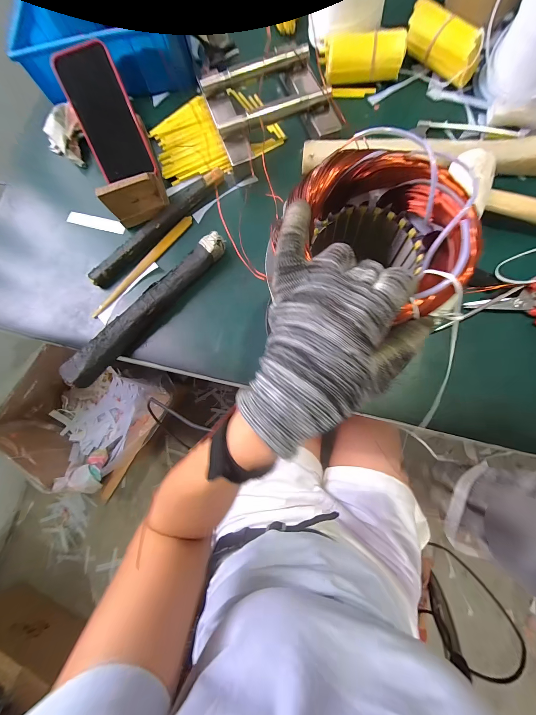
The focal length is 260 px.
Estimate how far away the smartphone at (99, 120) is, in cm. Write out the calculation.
Edge pixels: (73, 46), (134, 176)
Real span across the line of sight ≈ 21.5 cm
Span in pixels = √((134 − 73)² + (176 − 46)²) = 144 px
Depth = focal length × real span / span in pixels = 260 × 21.5 / 144 = 38.8 cm
